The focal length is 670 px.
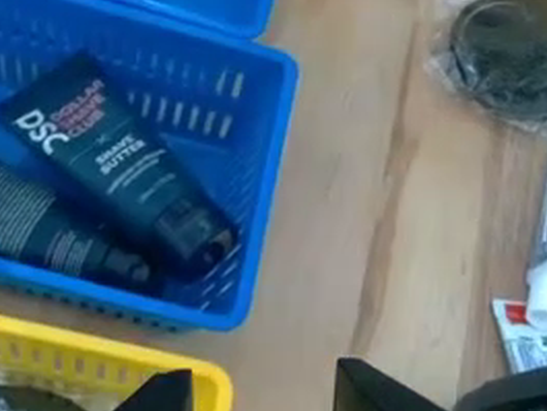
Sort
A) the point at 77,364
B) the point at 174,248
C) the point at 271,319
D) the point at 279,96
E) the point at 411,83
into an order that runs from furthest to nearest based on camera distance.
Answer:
the point at 411,83 → the point at 271,319 → the point at 279,96 → the point at 174,248 → the point at 77,364

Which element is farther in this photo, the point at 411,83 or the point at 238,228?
the point at 411,83

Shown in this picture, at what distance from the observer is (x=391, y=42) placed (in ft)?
1.158

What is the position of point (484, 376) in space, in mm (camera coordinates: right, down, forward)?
(86, 71, 282)

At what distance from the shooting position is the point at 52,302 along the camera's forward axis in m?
0.249

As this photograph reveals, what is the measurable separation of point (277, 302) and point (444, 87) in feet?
0.479

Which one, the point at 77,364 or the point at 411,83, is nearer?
the point at 77,364

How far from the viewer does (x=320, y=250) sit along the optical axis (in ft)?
0.954

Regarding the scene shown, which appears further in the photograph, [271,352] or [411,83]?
[411,83]

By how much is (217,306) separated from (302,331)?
6.5cm

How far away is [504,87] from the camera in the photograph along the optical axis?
348 mm

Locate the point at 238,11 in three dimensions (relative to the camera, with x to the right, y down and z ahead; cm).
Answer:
(-1.8, -9.5, 33.8)

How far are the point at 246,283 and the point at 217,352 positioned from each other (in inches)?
2.28

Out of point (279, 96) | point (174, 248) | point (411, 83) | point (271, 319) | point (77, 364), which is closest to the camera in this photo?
point (77, 364)

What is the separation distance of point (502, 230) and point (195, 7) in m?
0.179

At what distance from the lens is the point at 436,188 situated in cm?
31.9

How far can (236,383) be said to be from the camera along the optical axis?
256 mm

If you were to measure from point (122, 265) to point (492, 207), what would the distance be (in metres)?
0.178

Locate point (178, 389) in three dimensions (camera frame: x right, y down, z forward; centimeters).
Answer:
(-1.3, 2.6, 9.0)

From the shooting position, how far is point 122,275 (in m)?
0.234

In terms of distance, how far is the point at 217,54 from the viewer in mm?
259

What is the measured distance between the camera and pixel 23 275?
0.197 m

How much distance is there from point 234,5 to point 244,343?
0.171 m
